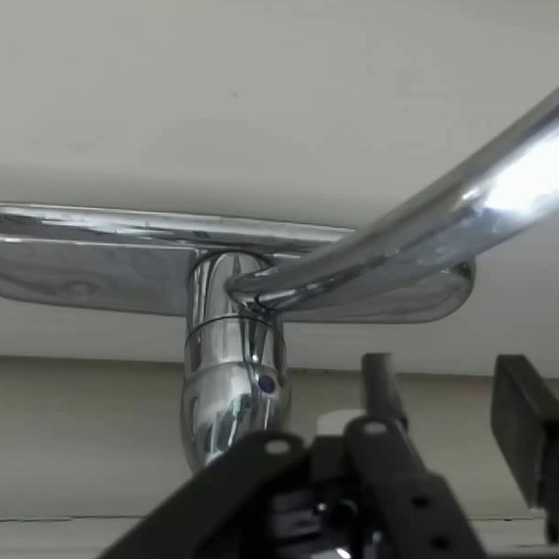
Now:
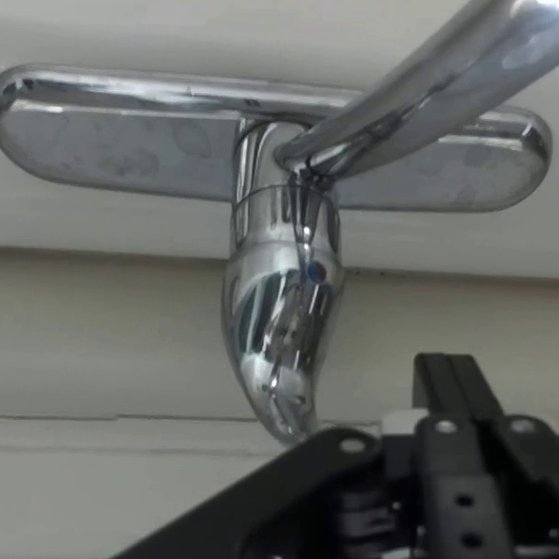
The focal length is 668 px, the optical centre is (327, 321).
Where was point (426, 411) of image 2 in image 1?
on the gripper
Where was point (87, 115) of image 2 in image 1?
[49, 245]
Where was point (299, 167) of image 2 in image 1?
[247, 300]
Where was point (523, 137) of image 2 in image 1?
[448, 262]
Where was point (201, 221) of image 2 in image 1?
[158, 333]
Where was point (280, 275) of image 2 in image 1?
[235, 402]
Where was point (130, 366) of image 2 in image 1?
[86, 470]
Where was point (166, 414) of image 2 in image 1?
[120, 516]
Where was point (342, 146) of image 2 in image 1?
[291, 291]
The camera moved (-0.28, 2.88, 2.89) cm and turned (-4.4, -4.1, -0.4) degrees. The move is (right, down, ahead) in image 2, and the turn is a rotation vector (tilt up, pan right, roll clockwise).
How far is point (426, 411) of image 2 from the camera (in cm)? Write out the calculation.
In image 1: it moves with the camera, so can't triangulate
Depth by eye: about 14.4 cm
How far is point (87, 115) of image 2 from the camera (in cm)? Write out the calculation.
In image 1: (49, 245)
Lens distortion: small
With the camera's turn undone = (49, 245) rotated by (4.4, 4.1, 0.4) degrees = (101, 193)
Shift in y = 193 - 115 = 78 px
Pixels from centre = 193 - 321 = -128 px
Depth = (focal length * move down - pixels from centre * move ahead) / shift = (668 * 2.88 - (-128) * 2.89) / 78 = (1923.84 - (-369.92)) / 78 = 2293.76 / 78 = 29.4 cm
